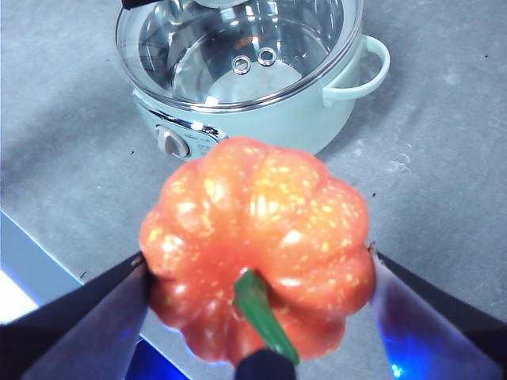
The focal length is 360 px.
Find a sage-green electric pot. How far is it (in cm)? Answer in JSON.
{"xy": [261, 119], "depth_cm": 30.7}
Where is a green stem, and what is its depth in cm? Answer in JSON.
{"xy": [261, 316], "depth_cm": 8.6}
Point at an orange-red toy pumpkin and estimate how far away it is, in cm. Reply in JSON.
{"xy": [257, 265], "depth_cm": 10.1}
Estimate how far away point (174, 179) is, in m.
0.106
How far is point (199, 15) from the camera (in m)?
0.438
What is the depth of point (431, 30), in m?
0.479
